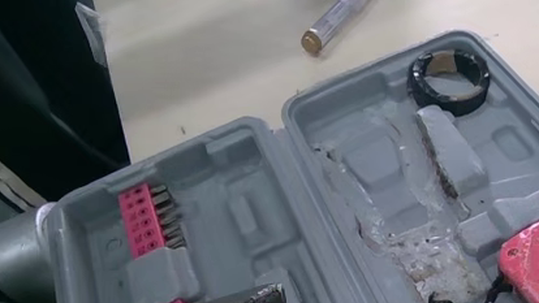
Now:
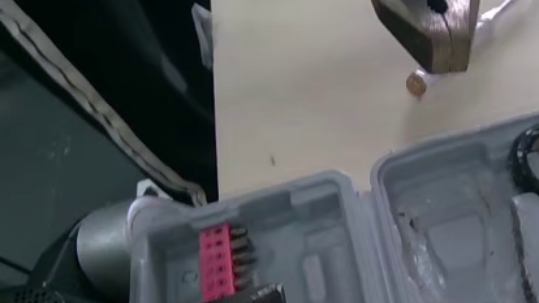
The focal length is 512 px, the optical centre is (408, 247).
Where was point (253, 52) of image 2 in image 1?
[146, 43]
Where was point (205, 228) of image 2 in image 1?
[123, 190]
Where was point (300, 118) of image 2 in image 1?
[204, 91]
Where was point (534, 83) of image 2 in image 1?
[419, 28]
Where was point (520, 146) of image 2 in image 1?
[415, 68]
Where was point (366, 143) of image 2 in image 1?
[273, 100]
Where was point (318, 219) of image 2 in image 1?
[237, 165]
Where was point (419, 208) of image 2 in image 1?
[333, 142]
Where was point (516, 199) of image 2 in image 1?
[420, 112]
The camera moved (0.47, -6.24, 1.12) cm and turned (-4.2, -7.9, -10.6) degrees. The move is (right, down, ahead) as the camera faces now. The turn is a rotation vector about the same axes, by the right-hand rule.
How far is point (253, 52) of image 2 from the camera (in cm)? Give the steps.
In image 1: (146, 43)
Lens distortion: small
With the camera's turn undone = (146, 43) rotated by (4.2, 7.9, 10.6) degrees = (266, -27)
Disparity in y = -27 - 52 = -79 px
Pixels from centre = -27 - 247 = -274 px
Depth = (focal length * move down - pixels from centre * move ahead) / disparity = (512 * (-6.24) - (-274) * 1.12) / (-79) = (-3194.88 - (-306.88)) / (-79) = -2888 / (-79) = 36.6 cm
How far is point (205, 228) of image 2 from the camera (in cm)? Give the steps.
In image 1: (123, 190)
Lens distortion: small
With the camera's turn undone = (123, 190) rotated by (4.2, 7.9, 10.6) degrees = (223, 114)
Disparity in y = 114 - 228 = -114 px
Pixels from centre = 114 - 247 = -133 px
Depth = (focal length * move down - pixels from centre * move ahead) / disparity = (512 * (-6.24) - (-133) * 1.12) / (-114) = (-3194.88 - (-148.96)) / (-114) = -3045.92 / (-114) = 26.7 cm
